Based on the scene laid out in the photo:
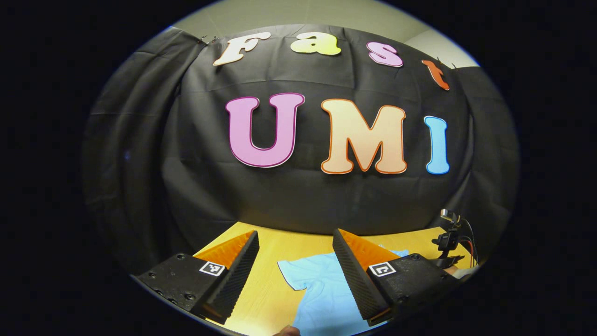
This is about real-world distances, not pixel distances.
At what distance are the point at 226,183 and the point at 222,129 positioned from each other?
0.818 ft

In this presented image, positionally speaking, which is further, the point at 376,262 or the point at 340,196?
the point at 340,196

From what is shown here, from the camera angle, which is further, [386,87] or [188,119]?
[188,119]

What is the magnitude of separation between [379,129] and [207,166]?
704 millimetres

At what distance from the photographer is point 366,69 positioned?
451 millimetres

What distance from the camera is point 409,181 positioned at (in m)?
0.464

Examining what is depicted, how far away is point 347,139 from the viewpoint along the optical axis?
470mm

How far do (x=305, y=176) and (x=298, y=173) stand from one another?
2.5 centimetres

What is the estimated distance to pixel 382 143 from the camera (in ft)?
1.494

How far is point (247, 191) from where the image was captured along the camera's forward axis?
557 mm

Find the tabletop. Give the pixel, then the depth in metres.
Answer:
(280, 242), 0.507 metres

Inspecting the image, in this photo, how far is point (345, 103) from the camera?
1.515ft

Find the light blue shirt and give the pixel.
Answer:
[322,291]

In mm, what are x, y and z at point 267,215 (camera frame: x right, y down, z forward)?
(-131, 211, 580)

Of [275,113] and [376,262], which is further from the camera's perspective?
[275,113]

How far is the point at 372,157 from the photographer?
46.8cm

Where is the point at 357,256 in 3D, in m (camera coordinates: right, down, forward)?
(0.044, 0.073, 0.088)

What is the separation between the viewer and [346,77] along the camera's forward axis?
0.462 m

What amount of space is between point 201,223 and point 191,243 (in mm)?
266
